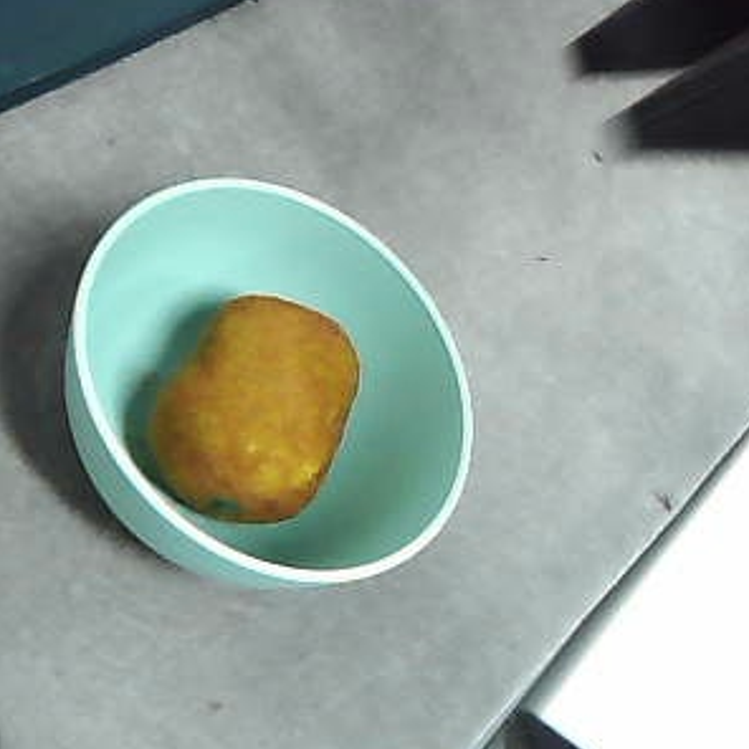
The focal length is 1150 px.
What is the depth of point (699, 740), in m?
0.392
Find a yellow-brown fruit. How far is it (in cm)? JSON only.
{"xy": [256, 403], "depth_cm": 31.4}
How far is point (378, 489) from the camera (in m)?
0.341
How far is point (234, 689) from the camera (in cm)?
32.9
